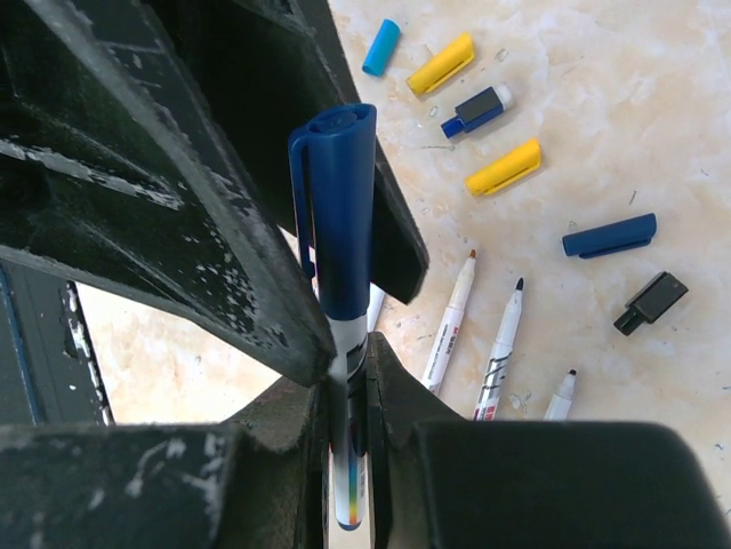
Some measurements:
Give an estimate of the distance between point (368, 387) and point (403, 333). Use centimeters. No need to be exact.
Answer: 16 cm
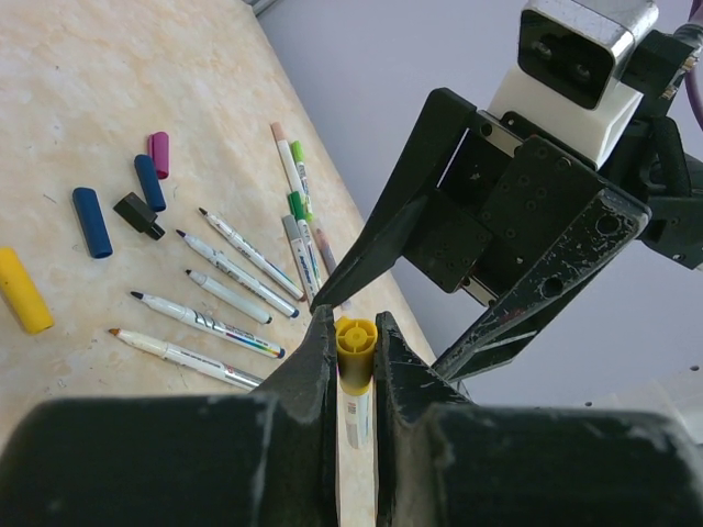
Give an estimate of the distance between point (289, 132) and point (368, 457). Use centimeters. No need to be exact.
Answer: 44 cm
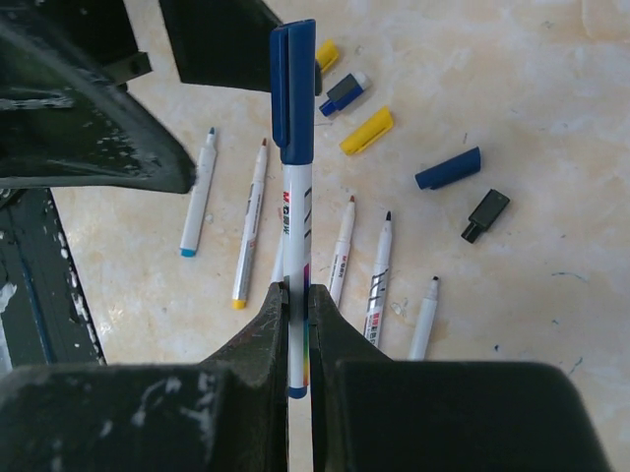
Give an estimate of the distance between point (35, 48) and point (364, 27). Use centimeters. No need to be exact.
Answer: 25 cm
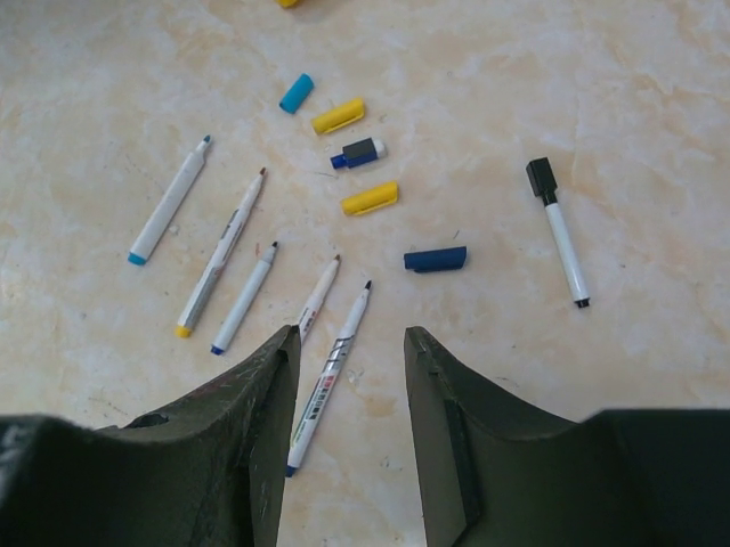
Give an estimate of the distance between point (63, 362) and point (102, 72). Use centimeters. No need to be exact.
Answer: 24 cm
